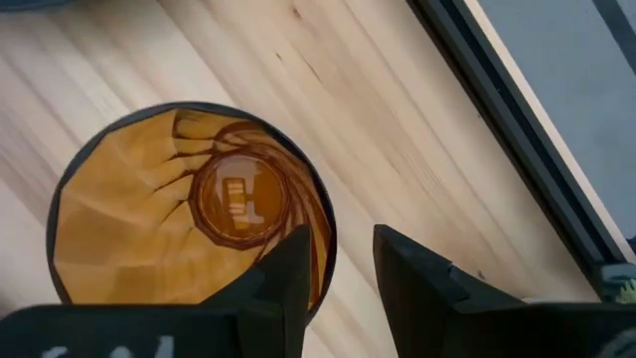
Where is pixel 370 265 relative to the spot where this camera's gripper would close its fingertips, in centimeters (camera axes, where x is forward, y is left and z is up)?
(11.7, -2.8, -4.0)

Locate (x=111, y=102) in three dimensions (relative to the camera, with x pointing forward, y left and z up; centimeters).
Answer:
(20.2, 12.9, 4.9)

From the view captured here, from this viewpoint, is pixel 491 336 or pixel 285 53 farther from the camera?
pixel 285 53

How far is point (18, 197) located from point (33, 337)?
0.227 m

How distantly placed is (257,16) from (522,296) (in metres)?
0.275

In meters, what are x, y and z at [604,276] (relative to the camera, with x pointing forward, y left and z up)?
(0.227, -0.205, -0.068)

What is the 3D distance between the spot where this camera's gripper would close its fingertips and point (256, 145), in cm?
11.0

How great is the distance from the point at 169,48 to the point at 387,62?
14.1 centimetres

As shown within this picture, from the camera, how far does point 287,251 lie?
0.081 meters

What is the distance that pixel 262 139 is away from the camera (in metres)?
0.203

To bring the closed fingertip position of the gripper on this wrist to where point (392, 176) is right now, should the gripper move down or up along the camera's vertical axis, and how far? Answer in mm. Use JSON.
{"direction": "up", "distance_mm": 22}

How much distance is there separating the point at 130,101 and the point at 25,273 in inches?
5.09

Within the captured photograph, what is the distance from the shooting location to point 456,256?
23.2 cm

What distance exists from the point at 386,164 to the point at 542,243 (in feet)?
0.442

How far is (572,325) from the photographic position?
35mm

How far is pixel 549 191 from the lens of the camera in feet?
0.714

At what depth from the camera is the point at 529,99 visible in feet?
0.707

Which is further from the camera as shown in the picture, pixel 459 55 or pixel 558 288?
pixel 558 288

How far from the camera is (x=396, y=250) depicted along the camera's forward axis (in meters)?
0.084

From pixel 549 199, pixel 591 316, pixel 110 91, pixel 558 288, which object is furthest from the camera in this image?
pixel 558 288

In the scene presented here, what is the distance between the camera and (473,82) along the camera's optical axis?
21.3 centimetres

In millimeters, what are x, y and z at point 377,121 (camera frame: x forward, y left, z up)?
(219, -42, 40)

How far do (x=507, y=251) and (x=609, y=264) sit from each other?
0.226 ft

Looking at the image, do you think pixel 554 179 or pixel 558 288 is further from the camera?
pixel 558 288

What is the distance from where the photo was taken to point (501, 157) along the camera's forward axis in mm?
230

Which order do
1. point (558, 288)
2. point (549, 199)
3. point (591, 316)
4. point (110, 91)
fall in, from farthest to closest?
point (558, 288) → point (549, 199) → point (110, 91) → point (591, 316)

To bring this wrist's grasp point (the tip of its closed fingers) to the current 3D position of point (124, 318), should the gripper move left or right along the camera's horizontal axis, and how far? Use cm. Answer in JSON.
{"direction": "left", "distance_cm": 3.1}
